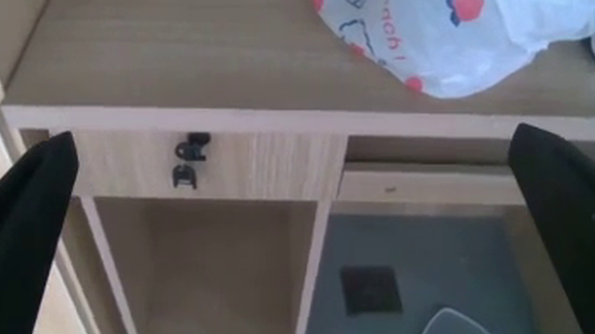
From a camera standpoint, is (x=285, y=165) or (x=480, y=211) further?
(x=480, y=211)

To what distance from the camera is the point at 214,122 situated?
465mm

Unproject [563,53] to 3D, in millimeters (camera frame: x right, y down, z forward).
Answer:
(247, -106, 547)

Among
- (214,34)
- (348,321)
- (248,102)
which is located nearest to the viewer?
(248,102)

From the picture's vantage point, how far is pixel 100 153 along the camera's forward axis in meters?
0.498

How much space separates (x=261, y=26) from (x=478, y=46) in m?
0.205

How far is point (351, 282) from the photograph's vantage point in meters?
1.067

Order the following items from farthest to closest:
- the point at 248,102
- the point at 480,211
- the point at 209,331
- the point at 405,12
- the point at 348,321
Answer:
1. the point at 480,211
2. the point at 348,321
3. the point at 209,331
4. the point at 248,102
5. the point at 405,12

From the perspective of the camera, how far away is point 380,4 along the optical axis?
44.3 centimetres

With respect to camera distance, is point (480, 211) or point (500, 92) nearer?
point (500, 92)

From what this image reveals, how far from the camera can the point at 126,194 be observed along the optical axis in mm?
543

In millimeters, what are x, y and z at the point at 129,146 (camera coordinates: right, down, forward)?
(-155, -18, 494)

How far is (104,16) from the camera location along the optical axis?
52.6cm

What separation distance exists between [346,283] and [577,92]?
641 mm

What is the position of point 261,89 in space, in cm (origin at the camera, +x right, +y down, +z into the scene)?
(-3.2, -6.7, 47.9)

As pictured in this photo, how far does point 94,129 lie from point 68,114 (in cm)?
2.5

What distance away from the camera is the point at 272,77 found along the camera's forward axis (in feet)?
1.612

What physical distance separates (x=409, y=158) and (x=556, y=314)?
2.034 feet

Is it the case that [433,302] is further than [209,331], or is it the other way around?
[433,302]

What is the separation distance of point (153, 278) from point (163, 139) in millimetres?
473

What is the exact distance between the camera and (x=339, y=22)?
50.4 cm

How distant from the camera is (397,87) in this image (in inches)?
19.52

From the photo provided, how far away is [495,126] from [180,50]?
0.285 metres
